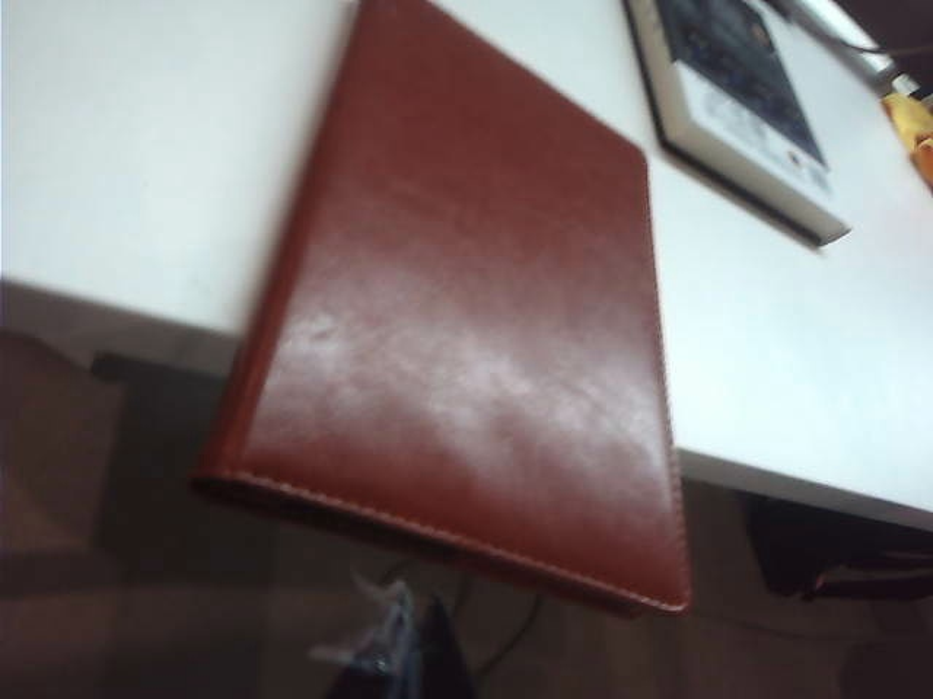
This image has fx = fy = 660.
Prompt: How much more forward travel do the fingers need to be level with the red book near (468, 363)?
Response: ~10.0 centimeters.

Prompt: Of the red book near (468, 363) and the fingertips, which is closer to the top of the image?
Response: The red book near (468, 363).

